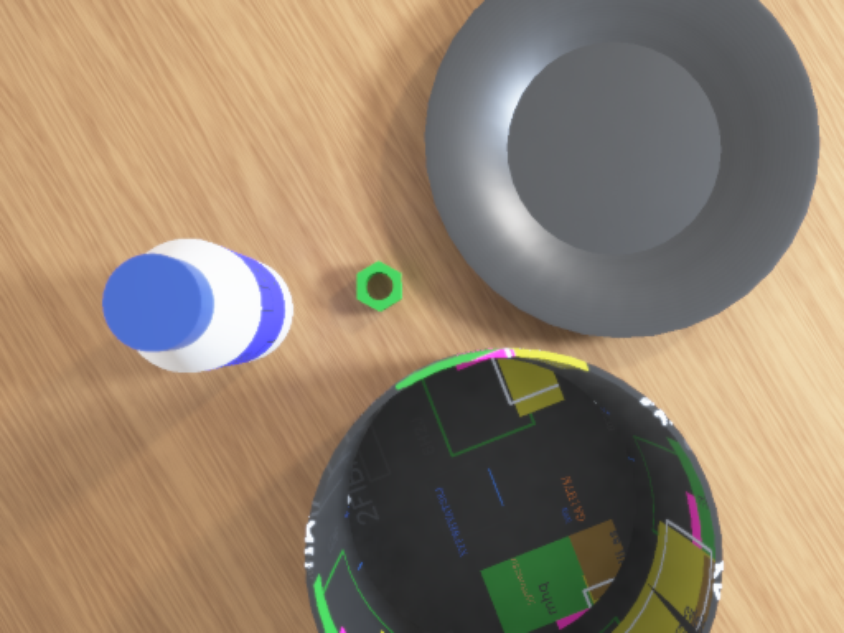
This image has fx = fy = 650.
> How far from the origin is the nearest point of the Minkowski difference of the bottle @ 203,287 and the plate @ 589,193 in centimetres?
7.4
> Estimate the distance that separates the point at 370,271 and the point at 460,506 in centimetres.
11.0
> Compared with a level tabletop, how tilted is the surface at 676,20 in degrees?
21
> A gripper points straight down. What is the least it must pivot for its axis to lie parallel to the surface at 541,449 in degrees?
90
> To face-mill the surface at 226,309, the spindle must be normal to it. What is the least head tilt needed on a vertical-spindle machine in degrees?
61
